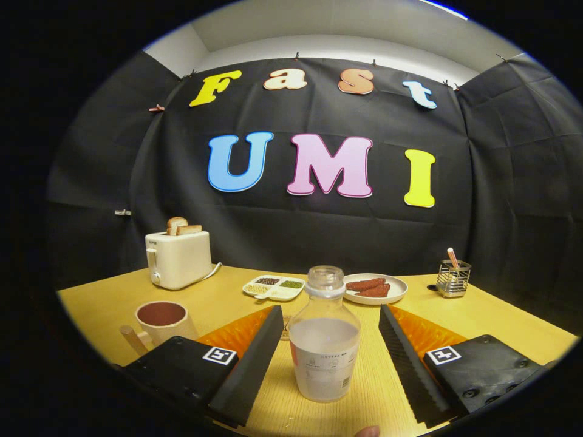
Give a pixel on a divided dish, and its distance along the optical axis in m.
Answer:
(275, 287), 0.476 m

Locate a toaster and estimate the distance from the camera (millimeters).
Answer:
(178, 258), 496 millimeters

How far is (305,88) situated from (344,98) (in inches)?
8.36

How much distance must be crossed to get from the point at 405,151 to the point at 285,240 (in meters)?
0.683

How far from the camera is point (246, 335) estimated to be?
100 mm

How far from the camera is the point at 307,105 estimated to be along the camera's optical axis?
804 millimetres

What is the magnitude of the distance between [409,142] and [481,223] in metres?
0.560

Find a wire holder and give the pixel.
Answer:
(453, 278)

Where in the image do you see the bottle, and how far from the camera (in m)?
[325, 340], 0.123 m

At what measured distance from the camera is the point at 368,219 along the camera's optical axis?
74.2 cm

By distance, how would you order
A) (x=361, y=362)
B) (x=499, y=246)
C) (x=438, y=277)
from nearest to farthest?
1. (x=361, y=362)
2. (x=438, y=277)
3. (x=499, y=246)

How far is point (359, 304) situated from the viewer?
391 mm

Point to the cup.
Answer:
(161, 320)

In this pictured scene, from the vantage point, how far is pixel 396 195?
28.55 inches

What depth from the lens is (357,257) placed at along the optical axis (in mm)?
745

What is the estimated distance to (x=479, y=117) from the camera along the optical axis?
55.5 centimetres

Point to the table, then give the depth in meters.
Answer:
(488, 315), 0.212 meters

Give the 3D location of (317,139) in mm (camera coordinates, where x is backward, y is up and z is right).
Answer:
(-786, 389, 97)

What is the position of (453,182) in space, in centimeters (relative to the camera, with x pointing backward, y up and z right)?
(-67.8, 20.8, 73.1)

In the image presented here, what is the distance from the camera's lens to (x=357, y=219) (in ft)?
2.460

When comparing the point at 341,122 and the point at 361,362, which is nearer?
the point at 361,362

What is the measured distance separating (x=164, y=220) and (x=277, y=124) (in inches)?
31.10

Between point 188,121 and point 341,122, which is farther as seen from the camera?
point 188,121
